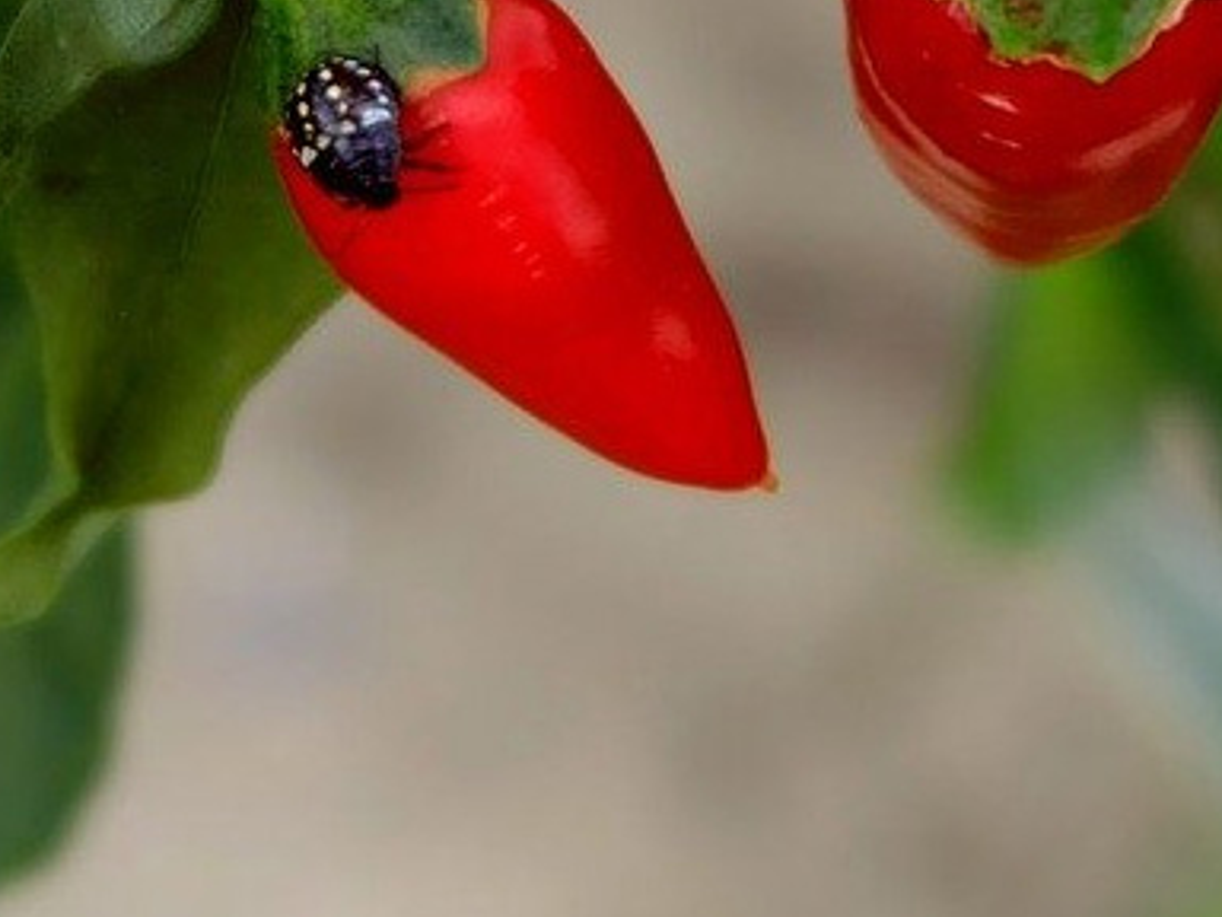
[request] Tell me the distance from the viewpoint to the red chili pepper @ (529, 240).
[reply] 19.9 cm
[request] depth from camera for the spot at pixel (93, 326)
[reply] 20.4 cm
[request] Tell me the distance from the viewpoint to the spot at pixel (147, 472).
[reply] 20.6 cm
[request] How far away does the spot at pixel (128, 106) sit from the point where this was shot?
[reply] 20.4 cm
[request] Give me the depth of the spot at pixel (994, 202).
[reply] 19.7 cm
